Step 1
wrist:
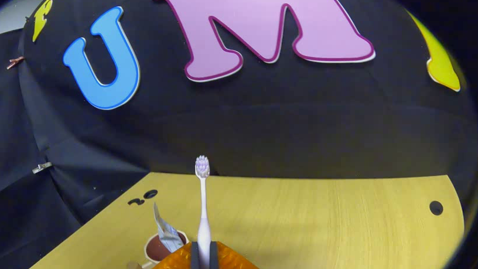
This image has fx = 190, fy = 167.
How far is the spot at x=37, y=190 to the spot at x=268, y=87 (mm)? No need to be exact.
1022 millimetres
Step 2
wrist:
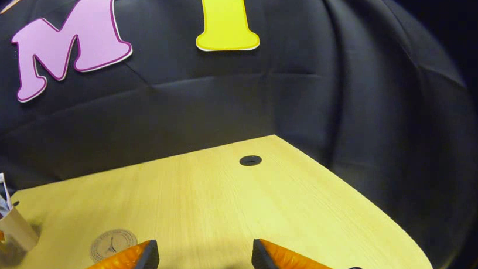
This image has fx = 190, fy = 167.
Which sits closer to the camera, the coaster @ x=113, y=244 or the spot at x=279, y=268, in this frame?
The spot at x=279, y=268
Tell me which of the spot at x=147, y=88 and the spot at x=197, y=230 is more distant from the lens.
The spot at x=147, y=88
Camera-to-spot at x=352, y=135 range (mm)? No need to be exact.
469 millimetres
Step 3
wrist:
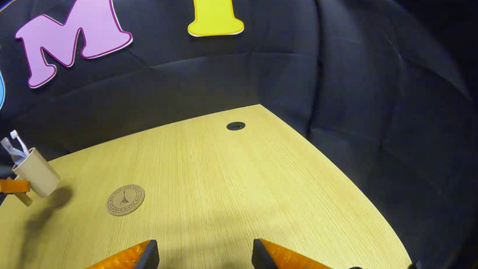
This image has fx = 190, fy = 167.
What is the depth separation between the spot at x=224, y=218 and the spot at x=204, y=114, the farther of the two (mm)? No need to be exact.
357 millimetres
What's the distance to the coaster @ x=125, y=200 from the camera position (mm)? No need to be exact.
276 millimetres
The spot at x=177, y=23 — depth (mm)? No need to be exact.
413 millimetres
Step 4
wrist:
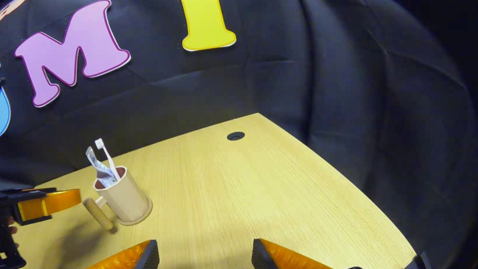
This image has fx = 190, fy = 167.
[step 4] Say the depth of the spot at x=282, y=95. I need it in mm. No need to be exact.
628 millimetres
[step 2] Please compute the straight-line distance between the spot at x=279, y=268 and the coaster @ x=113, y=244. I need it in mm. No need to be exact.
241 millimetres
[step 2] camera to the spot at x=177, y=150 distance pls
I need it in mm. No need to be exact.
485 millimetres
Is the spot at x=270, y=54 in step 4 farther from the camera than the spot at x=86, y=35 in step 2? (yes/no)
Yes
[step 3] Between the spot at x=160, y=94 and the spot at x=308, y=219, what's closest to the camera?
The spot at x=308, y=219
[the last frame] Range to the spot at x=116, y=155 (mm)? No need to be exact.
545 millimetres
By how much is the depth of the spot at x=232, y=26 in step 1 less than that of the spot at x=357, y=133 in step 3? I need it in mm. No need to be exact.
200 millimetres
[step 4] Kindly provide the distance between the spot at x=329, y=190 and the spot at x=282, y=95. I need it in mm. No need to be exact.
430 millimetres
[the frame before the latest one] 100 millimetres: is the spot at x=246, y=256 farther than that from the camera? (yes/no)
Yes
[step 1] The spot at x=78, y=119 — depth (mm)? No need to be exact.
510 millimetres
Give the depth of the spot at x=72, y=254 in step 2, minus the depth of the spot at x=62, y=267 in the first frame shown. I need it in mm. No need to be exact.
-51 millimetres
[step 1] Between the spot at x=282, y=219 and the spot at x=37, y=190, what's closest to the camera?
The spot at x=282, y=219
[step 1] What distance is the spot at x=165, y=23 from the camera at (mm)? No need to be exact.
313 millimetres
